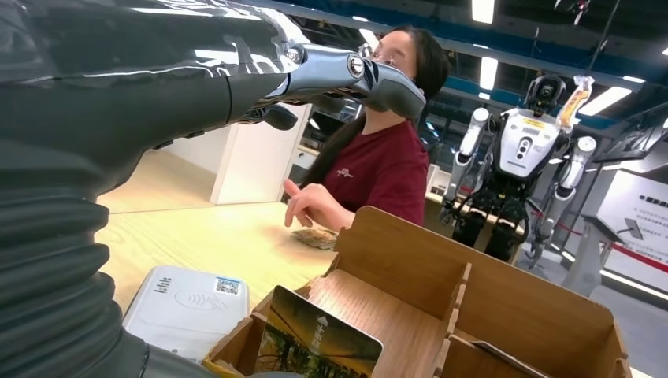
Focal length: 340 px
Q: Which lies at the greater depth: the spot at (361, 265) or the spot at (481, 361)?
A: I'd go with the spot at (361, 265).
Q: Now determine: the spot at (490, 355) or the spot at (386, 284), which is farther from the camera?
A: I'd go with the spot at (386, 284).
Q: Find the distance between the spot at (439, 304) and the camera. Use m.
A: I'd say 0.240 m.
Q: Camera-to-spot at (374, 229) range, in m?
A: Around 0.257 m.
Q: Taking depth into account, what's the distance between the spot at (374, 229) and the spot at (386, 284), in m?
A: Around 0.043 m.
Q: Would the spot at (364, 265) be more than 0.15 m from the camera in this shot? True or false?
A: true
